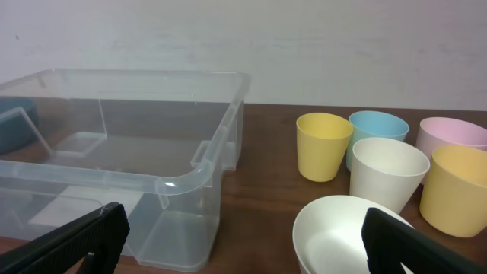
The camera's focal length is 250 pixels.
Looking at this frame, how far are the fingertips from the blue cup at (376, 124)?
340 mm.

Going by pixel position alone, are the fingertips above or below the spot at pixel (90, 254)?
The fingertips appear above the spot at pixel (90, 254) in the picture.

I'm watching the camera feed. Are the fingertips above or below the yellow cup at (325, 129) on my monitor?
In the picture, the fingertips are below the yellow cup at (325, 129).

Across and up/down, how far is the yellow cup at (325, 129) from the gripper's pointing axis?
The gripper should go 122 mm to the right and 71 mm down.

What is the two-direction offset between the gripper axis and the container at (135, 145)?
The sideways and vertical offset from the gripper's axis to the container at (135, 145) is 192 mm to the left and 129 mm down.

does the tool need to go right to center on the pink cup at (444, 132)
yes

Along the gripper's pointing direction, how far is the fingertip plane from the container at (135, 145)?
323 mm ahead.

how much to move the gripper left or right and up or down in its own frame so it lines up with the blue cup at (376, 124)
Aligning the claw with the blue cup at (376, 124) in the gripper's frame takes 198 mm to the right and 64 mm down.

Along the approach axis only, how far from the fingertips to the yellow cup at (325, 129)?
Around 263 mm forward.

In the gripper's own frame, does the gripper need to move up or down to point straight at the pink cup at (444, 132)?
For pointing at the pink cup at (444, 132), the required vertical shift in the tool frame is down.

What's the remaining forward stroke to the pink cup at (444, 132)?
Roughly 234 mm.

